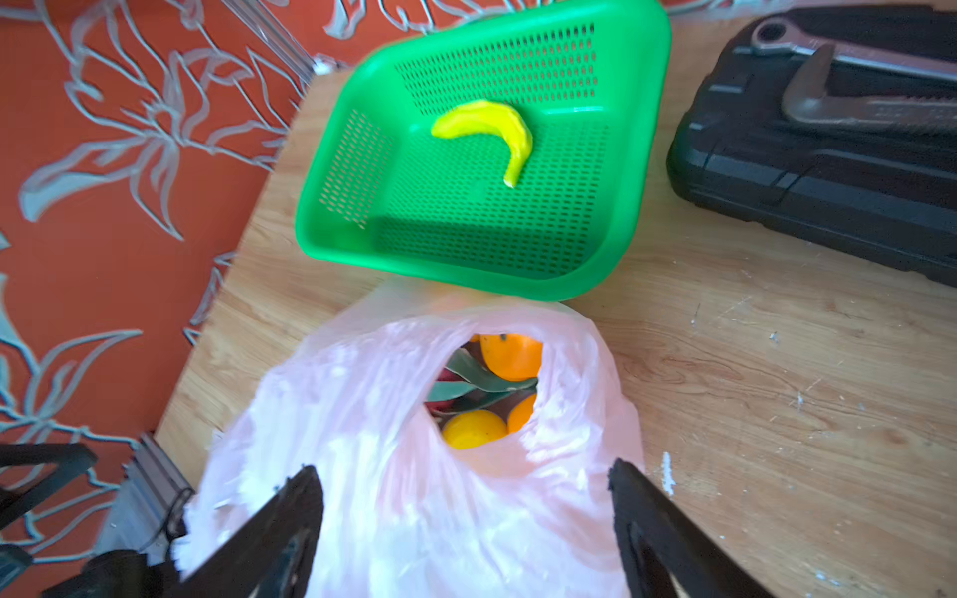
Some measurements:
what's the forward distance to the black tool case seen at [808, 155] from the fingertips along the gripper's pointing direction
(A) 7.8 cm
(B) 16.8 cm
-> B
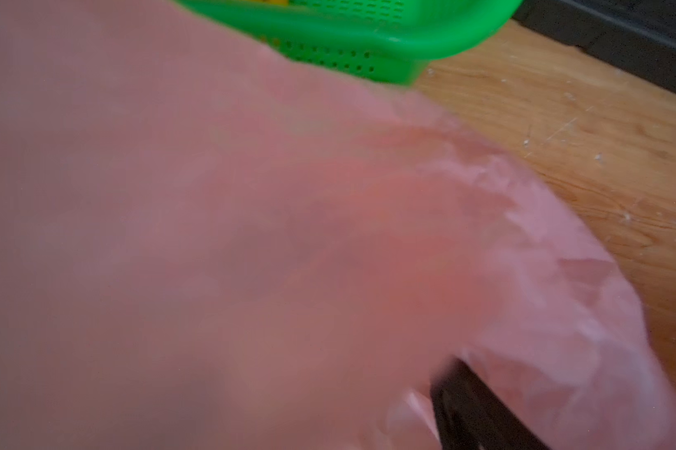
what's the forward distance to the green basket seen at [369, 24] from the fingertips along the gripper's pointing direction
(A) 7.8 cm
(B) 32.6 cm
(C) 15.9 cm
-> A
